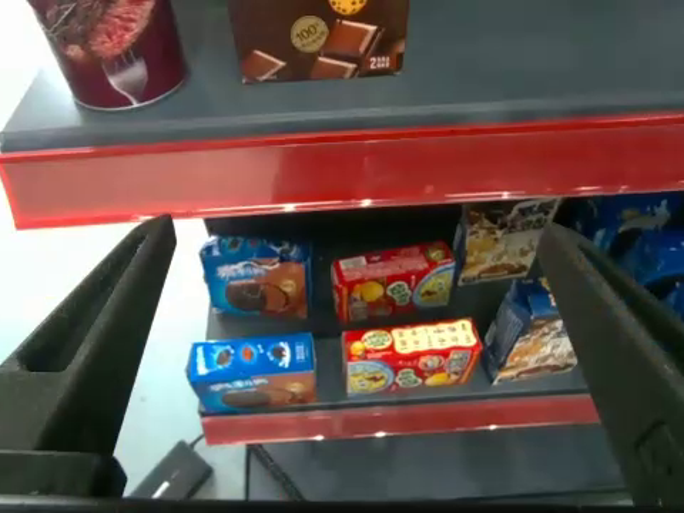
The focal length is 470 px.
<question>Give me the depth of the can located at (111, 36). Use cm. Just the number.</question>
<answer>22.5</answer>
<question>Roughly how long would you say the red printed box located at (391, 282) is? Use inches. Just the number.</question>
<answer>6.0</answer>
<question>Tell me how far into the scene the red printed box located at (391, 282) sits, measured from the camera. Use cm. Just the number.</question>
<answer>58.2</answer>
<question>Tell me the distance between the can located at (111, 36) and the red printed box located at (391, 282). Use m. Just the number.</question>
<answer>0.426</answer>
